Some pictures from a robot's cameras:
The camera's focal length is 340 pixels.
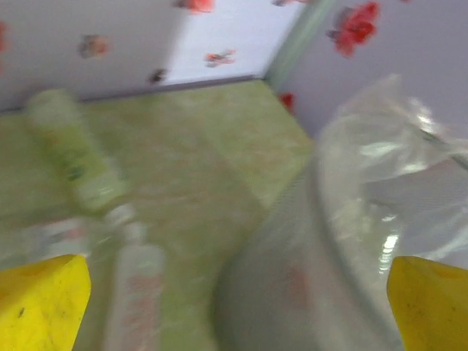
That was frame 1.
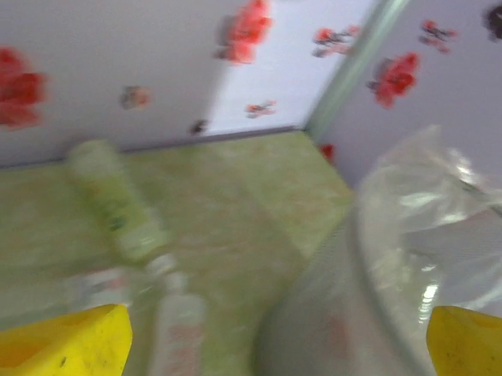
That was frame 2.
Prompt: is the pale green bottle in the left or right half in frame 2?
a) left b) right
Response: a)

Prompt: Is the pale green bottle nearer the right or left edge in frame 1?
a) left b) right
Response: a)

